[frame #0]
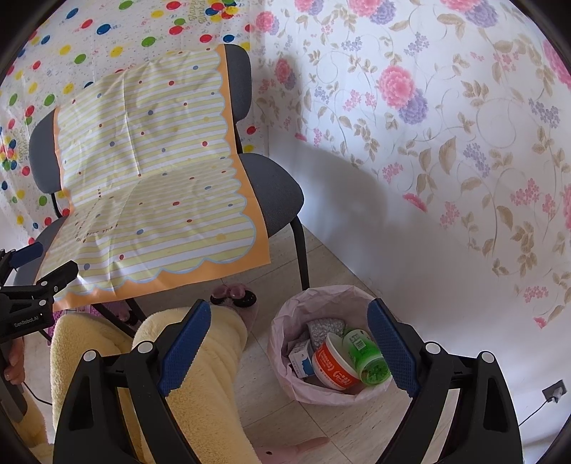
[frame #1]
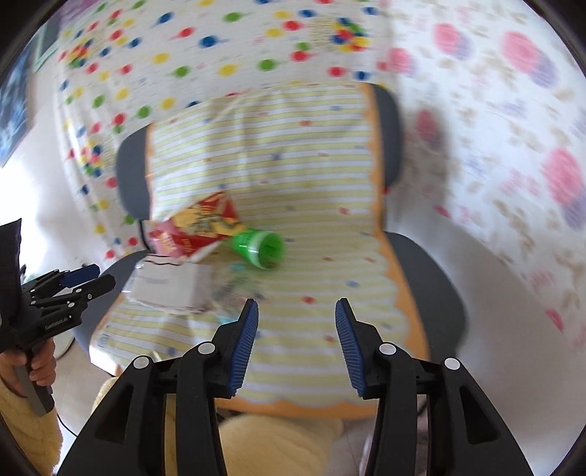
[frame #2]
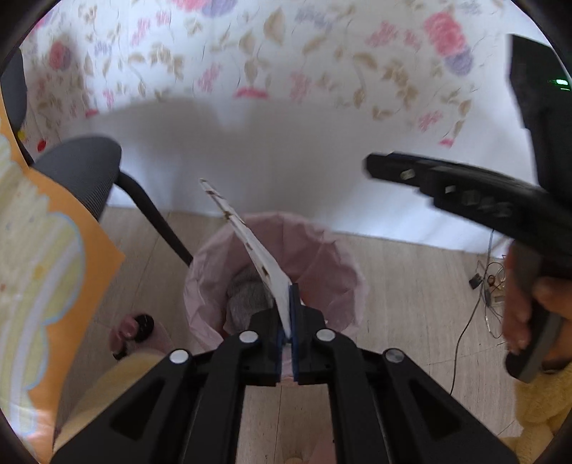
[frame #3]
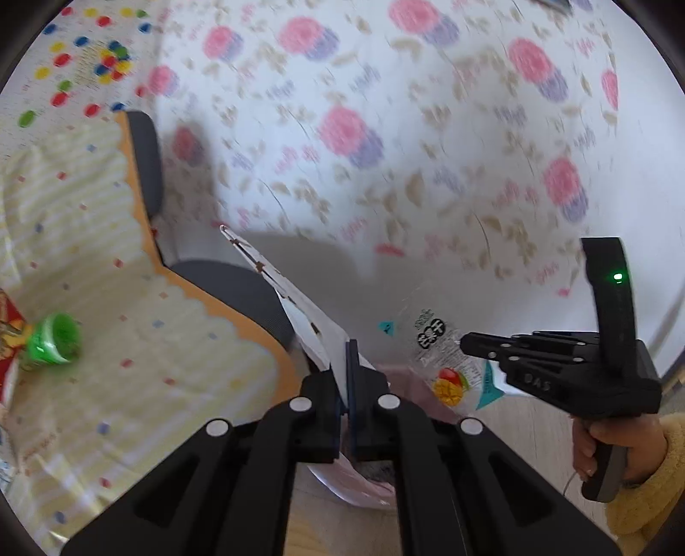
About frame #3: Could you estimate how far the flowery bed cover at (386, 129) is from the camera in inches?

18.2 inches

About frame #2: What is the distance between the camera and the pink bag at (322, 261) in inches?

15.7 inches

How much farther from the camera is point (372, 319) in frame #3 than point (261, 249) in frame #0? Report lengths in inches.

14.4 inches

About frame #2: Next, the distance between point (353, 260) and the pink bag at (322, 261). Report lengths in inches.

2.6 inches

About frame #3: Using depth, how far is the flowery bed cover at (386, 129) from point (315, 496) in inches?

33.0 inches

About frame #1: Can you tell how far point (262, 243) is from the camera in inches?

14.8 inches

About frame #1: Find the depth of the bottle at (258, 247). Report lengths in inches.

14.6 inches

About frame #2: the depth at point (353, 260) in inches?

13.7 inches

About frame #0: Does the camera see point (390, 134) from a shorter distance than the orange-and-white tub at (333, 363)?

no

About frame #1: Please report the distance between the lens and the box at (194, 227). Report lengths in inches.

15.7 inches

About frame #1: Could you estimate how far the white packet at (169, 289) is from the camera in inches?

13.6 inches

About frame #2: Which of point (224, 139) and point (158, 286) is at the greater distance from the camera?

point (158, 286)

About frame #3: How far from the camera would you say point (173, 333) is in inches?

11.2 inches

